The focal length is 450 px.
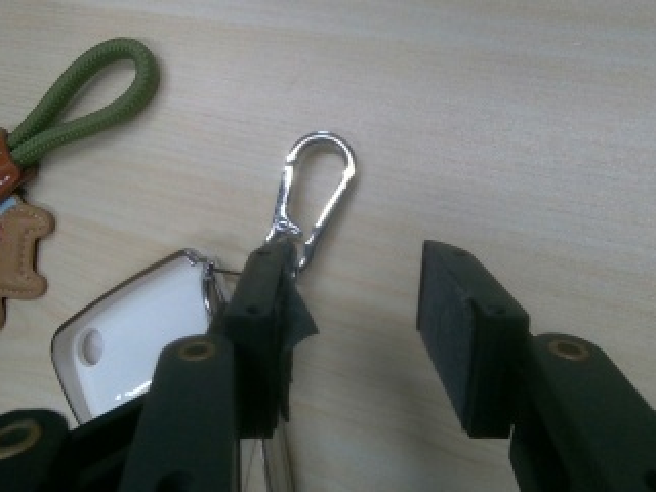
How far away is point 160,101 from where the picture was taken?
0.528ft

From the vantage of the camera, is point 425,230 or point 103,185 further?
point 103,185

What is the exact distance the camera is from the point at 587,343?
70 millimetres

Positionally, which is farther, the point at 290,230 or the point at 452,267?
the point at 290,230

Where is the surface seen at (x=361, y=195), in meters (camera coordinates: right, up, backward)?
(0.011, 0.016, -0.142)

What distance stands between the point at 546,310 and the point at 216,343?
0.098m

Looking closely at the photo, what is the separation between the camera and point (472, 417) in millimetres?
76

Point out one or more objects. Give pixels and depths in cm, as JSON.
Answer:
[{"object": "silver carabiner", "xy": [314, 193], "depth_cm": 14.6}, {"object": "white car key", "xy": [140, 343], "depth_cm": 14.8}]

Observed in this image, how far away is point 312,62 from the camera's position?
146 millimetres

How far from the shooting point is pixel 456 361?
8.0 centimetres

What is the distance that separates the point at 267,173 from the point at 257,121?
1.8 cm

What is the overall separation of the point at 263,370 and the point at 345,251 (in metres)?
0.074

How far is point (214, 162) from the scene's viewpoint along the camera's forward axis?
0.155 metres

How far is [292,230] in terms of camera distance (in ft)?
0.474

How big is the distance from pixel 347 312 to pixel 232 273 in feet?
0.135

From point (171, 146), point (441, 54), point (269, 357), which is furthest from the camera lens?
point (171, 146)

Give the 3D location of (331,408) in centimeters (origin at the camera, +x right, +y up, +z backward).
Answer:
(0.1, -5.3, -14.4)

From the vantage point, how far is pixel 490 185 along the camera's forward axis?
13.2 centimetres
